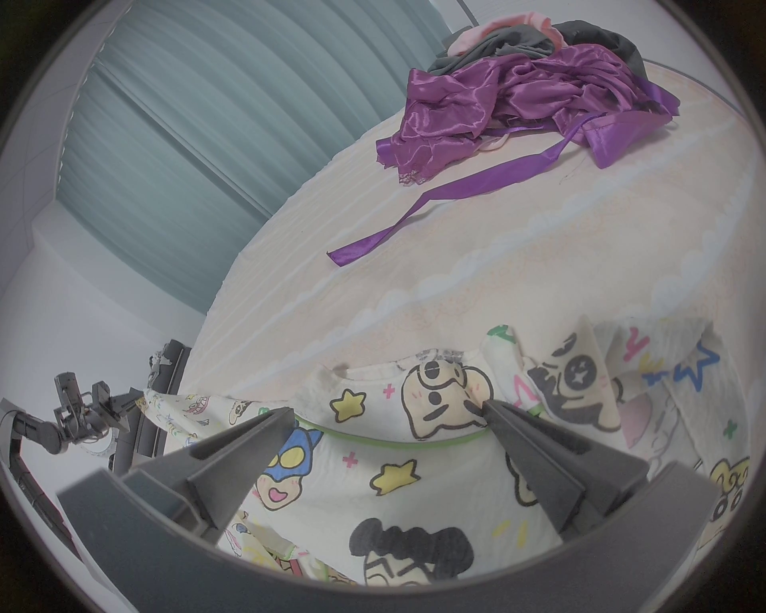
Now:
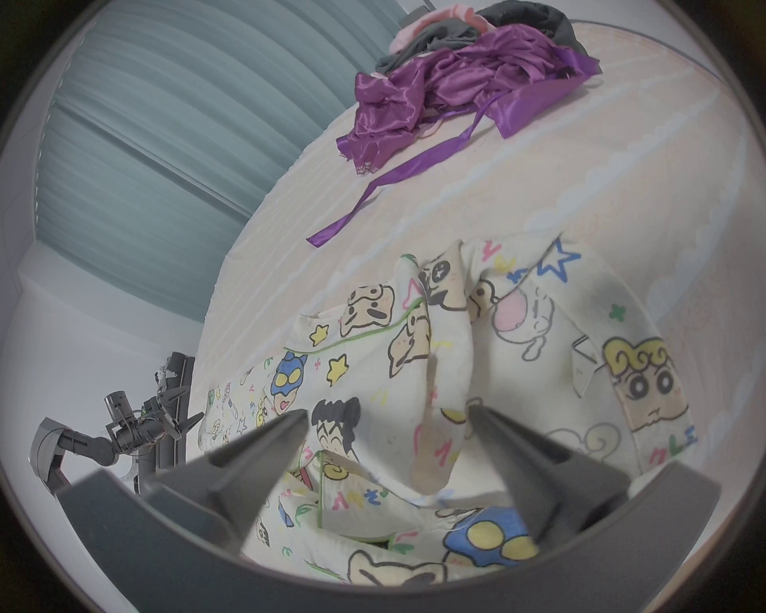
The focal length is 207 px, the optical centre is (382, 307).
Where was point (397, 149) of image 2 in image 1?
[453, 160]
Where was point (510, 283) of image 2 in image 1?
[644, 387]
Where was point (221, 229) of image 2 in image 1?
[241, 226]
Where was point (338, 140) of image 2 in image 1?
[378, 143]
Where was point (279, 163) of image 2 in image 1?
[306, 167]
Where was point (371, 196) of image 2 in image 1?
[419, 212]
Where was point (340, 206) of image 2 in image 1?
[374, 219]
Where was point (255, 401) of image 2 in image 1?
hidden
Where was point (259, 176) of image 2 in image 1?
[285, 178]
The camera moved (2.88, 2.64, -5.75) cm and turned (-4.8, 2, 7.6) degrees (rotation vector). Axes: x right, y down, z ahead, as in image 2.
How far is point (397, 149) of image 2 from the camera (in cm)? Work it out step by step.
Same point in image 1: (453, 160)
Lens distortion: too large to triangulate
Depth by eye ≈ 23.3 cm
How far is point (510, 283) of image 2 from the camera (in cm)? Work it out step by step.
Same point in image 1: (644, 387)
Lens distortion: too large to triangulate
Depth by eye ≈ 10.0 cm
